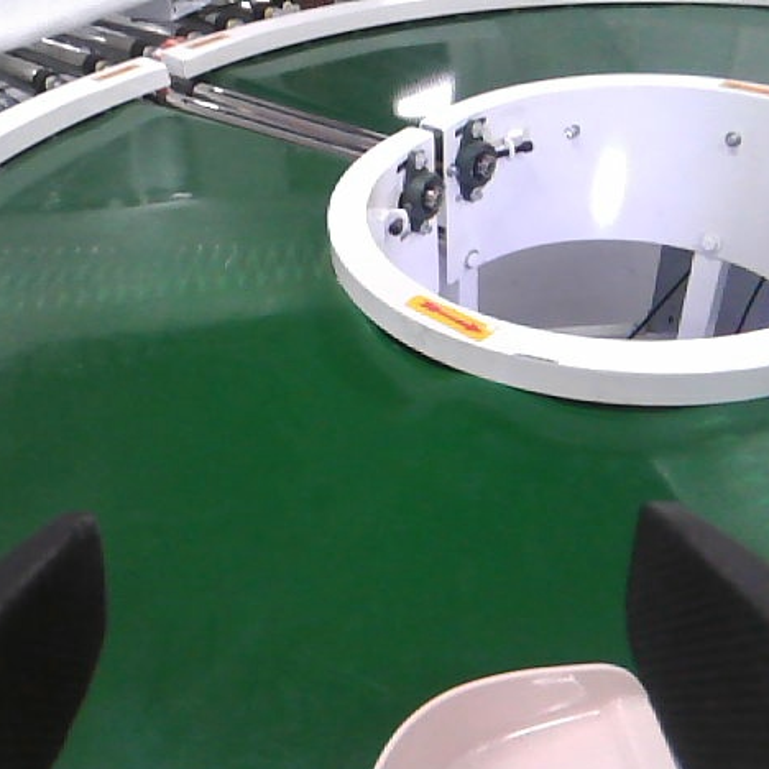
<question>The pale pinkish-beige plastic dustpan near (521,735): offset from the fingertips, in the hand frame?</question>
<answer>8.4 cm to the right / 26.0 cm down / 21.8 cm forward</answer>
